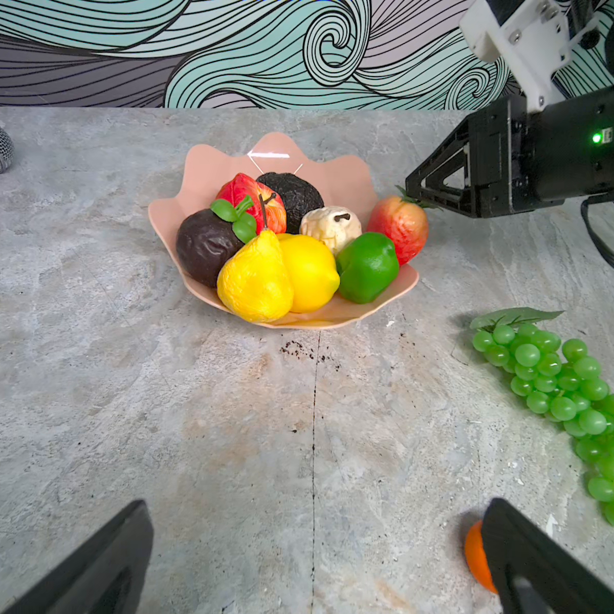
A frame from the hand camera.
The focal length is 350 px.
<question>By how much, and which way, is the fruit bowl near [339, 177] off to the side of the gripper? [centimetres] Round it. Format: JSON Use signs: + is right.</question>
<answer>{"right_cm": 3}</answer>
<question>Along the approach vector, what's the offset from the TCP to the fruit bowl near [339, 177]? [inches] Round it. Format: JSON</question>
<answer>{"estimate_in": 14}</answer>
